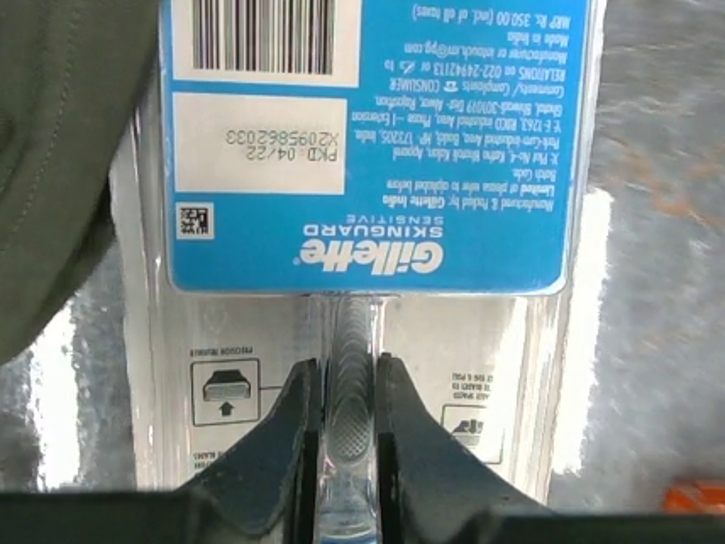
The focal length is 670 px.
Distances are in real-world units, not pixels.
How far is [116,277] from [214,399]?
0.187 ft

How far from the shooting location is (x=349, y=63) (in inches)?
4.77

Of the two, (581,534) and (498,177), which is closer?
(581,534)

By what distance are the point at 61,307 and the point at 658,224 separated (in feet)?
0.651

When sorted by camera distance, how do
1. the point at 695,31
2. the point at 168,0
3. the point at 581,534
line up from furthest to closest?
the point at 695,31, the point at 168,0, the point at 581,534

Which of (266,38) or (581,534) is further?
(266,38)

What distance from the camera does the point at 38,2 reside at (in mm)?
131

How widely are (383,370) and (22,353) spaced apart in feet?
0.346

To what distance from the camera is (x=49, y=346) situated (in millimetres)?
179

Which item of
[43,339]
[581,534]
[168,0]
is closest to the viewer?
[581,534]

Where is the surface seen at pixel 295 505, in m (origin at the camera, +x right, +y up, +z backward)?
(-0.008, -0.028, -0.078)

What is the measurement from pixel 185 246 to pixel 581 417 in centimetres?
17.5

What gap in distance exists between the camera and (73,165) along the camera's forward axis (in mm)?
149

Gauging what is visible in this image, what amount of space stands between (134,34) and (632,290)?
189 millimetres

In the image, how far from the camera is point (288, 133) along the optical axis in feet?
0.402

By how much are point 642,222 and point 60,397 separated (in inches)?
7.83

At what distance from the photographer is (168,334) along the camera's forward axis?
5.61 inches

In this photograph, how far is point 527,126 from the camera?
128 mm

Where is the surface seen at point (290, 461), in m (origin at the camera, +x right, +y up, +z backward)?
(-0.010, -0.025, -0.087)

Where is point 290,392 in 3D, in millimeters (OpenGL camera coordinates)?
(-13, -22, -118)

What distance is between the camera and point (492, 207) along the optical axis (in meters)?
0.130

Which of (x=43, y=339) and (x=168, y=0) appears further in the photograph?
(x=43, y=339)

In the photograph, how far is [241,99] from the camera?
120 millimetres
